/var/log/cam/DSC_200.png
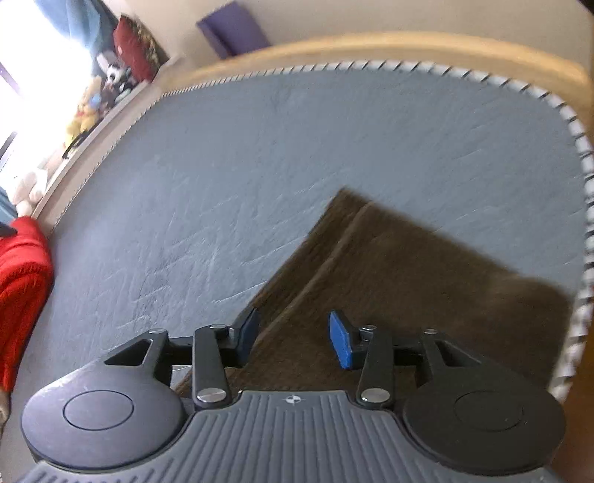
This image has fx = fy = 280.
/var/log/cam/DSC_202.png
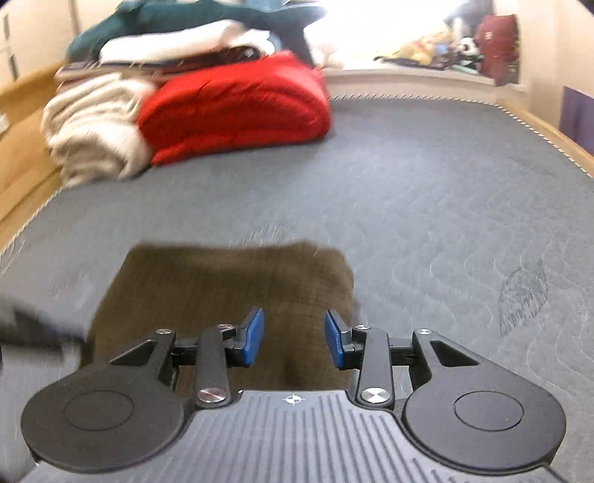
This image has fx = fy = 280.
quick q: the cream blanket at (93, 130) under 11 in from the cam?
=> Nope.
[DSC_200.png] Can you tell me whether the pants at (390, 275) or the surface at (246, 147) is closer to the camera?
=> The pants at (390, 275).
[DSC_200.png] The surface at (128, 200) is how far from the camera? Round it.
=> Around 22 in.
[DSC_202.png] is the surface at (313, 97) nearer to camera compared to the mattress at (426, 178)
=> Nope.
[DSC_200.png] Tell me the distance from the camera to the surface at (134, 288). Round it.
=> Around 14 in.
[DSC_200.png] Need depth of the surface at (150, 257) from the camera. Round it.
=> Around 15 in.
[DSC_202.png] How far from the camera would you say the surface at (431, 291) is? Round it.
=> Around 12 in.
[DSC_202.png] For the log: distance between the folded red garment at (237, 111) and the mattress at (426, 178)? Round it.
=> Around 20 in.
